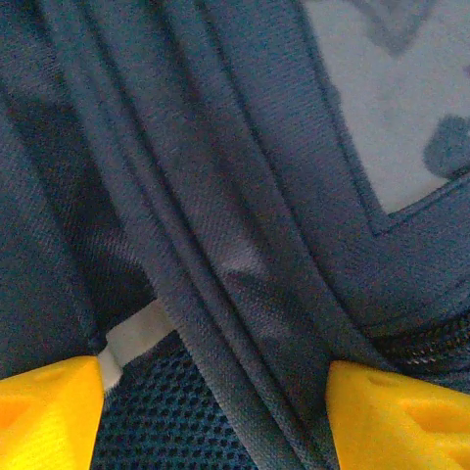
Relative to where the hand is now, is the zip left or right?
right
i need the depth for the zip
approx. 9.0 centimetres
